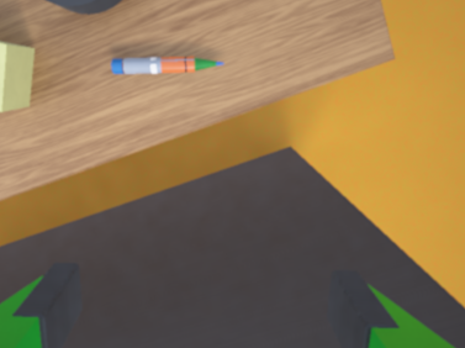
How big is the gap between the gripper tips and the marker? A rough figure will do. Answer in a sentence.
I'd put it at 0.27 meters.

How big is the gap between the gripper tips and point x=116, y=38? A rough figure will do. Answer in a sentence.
I'd put it at 0.31 meters.

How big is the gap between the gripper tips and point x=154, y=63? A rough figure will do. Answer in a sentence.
I'd put it at 0.27 meters.

